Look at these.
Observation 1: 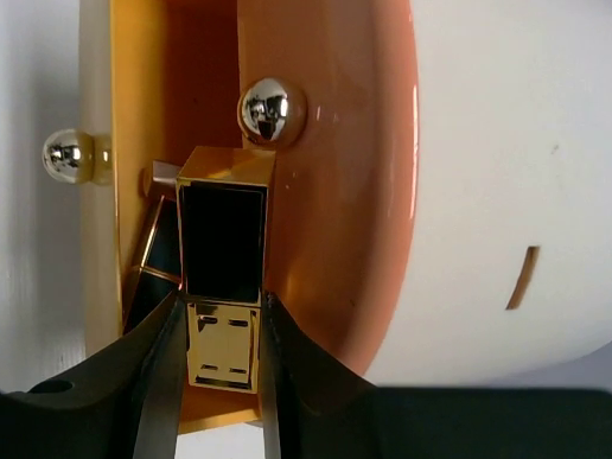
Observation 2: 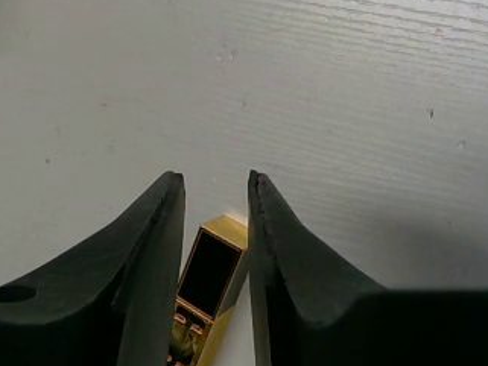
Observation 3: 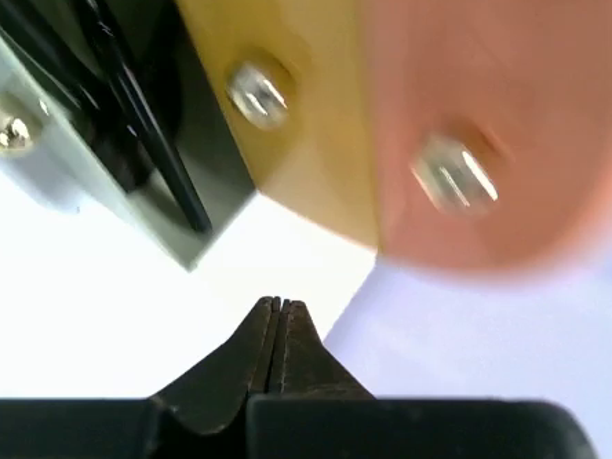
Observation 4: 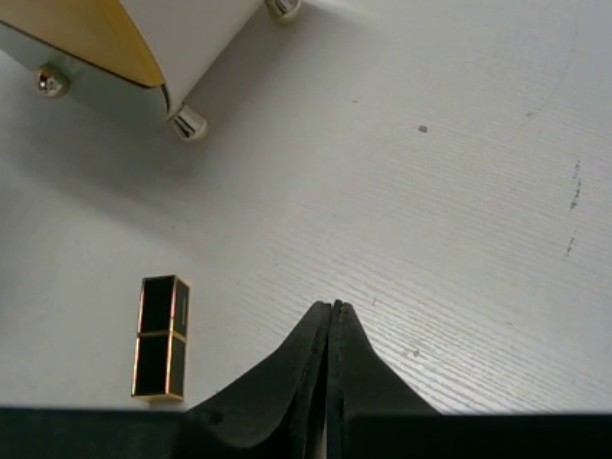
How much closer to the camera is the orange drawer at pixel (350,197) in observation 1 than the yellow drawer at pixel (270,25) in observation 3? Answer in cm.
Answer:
3.7 cm.
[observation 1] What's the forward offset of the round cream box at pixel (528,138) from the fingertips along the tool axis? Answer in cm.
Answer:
3.3 cm.
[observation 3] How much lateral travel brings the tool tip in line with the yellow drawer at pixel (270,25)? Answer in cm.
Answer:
Left by 0.5 cm.
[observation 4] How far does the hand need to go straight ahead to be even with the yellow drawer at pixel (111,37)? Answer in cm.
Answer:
19.0 cm.
